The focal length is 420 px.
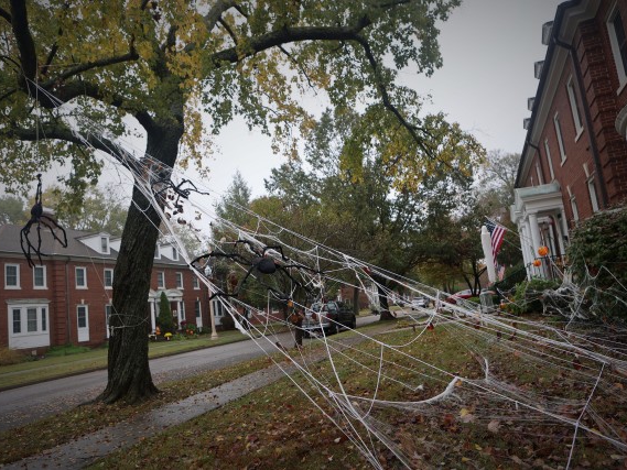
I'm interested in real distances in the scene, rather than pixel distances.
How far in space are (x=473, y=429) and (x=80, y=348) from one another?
28.9 metres

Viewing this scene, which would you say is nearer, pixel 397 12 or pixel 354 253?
pixel 397 12

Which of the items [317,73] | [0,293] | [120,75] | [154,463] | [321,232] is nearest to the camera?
[154,463]

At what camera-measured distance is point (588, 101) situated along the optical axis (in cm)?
1126

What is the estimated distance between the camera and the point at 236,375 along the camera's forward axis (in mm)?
10073

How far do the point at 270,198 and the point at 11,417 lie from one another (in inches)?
781

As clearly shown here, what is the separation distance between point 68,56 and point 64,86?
0.51m

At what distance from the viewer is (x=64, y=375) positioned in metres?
15.7

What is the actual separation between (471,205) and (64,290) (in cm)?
2823

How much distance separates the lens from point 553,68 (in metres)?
13.4

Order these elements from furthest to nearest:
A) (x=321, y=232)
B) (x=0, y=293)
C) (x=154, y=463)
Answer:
(x=0, y=293) > (x=321, y=232) > (x=154, y=463)

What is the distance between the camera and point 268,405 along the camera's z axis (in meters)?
6.54

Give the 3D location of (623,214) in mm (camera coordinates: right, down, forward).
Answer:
(5187, -352, 6993)

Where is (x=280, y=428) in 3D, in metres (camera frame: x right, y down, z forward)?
(-0.41, 2.39, 5.22)

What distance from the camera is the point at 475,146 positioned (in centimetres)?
960

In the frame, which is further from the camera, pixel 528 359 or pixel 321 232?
pixel 321 232

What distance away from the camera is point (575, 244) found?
7.69m

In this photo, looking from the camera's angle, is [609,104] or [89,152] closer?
[89,152]

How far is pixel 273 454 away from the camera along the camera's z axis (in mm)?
4391

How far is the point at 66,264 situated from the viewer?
1127 inches

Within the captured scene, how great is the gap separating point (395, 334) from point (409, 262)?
1476cm

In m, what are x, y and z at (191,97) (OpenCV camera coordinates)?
(-2.76, -3.11, 9.60)

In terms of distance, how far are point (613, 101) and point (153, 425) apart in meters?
12.4
